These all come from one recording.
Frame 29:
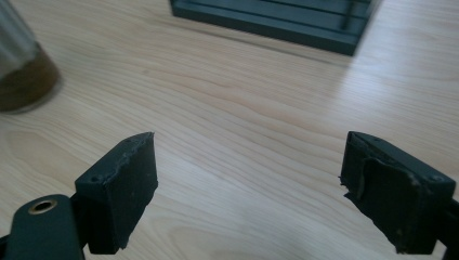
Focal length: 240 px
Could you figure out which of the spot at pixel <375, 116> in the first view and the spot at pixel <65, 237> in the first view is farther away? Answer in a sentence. Ranking the spot at pixel <375, 116> in the first view and the spot at pixel <65, 237> in the first view by depth, the farther comes out as the spot at pixel <375, 116> in the first view.
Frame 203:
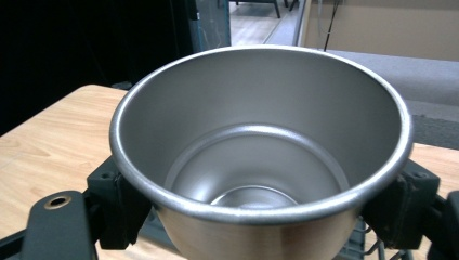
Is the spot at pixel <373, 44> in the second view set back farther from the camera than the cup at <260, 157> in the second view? yes
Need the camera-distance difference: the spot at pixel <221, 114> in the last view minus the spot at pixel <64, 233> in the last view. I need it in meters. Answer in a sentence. The difference in camera distance, the spot at pixel <221, 114> in the last view minus the spot at pixel <64, 233> in the last view, is 0.080 meters.
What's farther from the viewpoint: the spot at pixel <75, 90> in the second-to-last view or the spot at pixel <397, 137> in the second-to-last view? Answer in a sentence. Measured from the camera, the farther of the spot at pixel <75, 90> in the second-to-last view and the spot at pixel <397, 137> in the second-to-last view is the spot at pixel <75, 90> in the second-to-last view.
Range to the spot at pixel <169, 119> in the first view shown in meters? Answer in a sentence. The spot at pixel <169, 119> in the first view shown lies at roughly 0.201 meters from the camera.
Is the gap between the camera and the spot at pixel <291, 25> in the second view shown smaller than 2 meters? no
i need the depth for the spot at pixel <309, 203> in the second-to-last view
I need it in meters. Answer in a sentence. The spot at pixel <309, 203> in the second-to-last view has a depth from the camera of 0.150 meters.
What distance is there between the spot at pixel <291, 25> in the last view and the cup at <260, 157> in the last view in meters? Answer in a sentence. The spot at pixel <291, 25> in the last view and the cup at <260, 157> in the last view sit about 3.075 meters from each other.
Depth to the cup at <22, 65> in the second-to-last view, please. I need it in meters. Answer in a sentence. The cup at <22, 65> in the second-to-last view has a depth from the camera of 0.193 meters.
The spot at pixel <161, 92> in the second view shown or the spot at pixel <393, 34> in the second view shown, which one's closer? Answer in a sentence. Between the spot at pixel <161, 92> in the second view shown and the spot at pixel <393, 34> in the second view shown, the nearer to the camera turns out to be the spot at pixel <161, 92> in the second view shown.
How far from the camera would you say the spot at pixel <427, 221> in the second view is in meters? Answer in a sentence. The distance between the lens and the spot at pixel <427, 221> in the second view is 0.066 meters.
